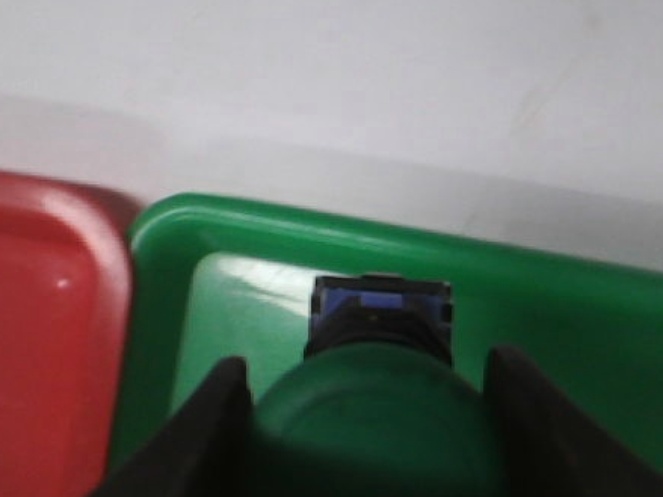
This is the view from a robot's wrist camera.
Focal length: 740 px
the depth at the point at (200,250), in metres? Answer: approx. 0.277 m
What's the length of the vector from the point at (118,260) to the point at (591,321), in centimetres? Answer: approx. 16.6 cm
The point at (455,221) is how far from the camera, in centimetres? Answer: approx. 27.1 cm
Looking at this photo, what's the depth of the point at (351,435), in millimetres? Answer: approx. 91 mm
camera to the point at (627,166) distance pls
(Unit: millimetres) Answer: approx. 264 mm
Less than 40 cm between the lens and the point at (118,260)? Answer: yes
